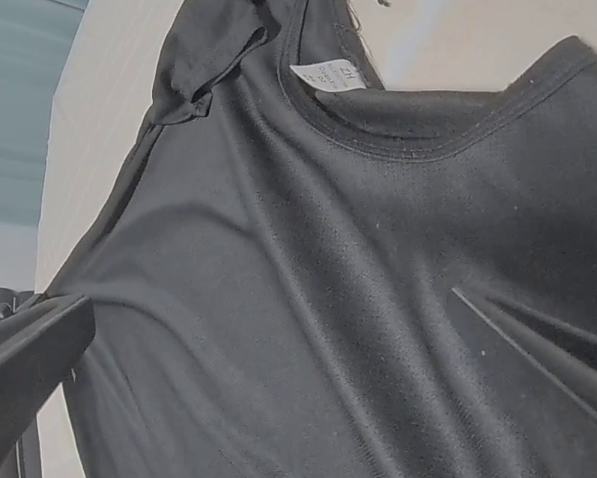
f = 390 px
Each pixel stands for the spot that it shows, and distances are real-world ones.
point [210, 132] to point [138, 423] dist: 263 mm.
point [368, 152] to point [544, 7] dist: 87 mm.
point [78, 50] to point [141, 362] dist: 1023 mm.
